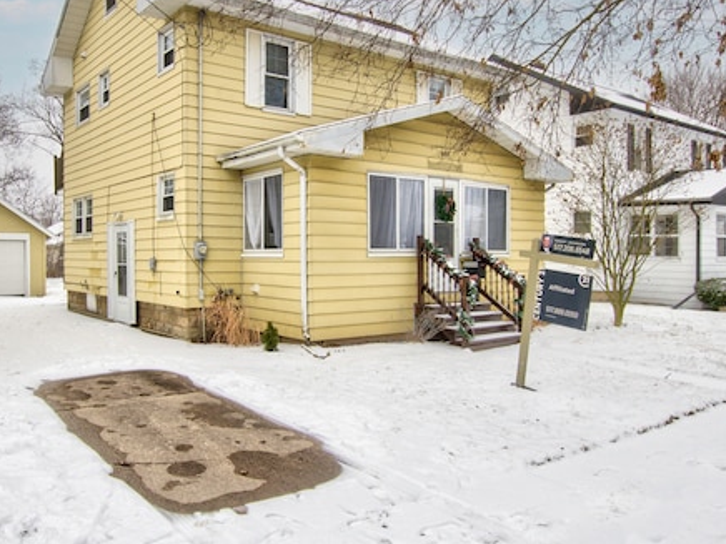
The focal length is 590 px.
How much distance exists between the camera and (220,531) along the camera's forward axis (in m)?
3.40

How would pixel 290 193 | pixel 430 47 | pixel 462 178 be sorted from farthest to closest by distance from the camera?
pixel 430 47, pixel 462 178, pixel 290 193

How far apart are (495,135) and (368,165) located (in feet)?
9.17

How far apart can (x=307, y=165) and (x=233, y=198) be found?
205cm

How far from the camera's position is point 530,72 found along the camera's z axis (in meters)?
5.92

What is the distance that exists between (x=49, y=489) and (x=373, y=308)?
6541 mm

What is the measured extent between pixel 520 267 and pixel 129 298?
796 cm

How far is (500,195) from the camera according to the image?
11.8 m

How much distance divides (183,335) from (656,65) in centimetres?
787

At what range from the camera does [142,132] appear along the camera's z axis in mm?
10982

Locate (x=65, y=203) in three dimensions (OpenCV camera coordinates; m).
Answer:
(-7.88, -1.81, 14.88)

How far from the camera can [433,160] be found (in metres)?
10.5

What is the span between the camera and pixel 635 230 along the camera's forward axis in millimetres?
13491

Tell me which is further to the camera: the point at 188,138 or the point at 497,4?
the point at 188,138

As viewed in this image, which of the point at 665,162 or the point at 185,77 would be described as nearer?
the point at 185,77

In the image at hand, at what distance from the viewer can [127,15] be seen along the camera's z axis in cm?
1134

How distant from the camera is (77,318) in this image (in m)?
13.1

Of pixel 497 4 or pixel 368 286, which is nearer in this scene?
pixel 497 4

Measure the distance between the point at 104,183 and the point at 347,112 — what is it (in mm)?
5791

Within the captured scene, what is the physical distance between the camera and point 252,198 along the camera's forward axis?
33.6 feet

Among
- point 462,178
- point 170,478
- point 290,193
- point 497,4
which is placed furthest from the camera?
point 462,178

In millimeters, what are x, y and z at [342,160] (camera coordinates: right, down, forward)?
(-347, -1791, 9329)

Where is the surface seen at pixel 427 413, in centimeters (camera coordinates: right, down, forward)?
(61, 138, 592)
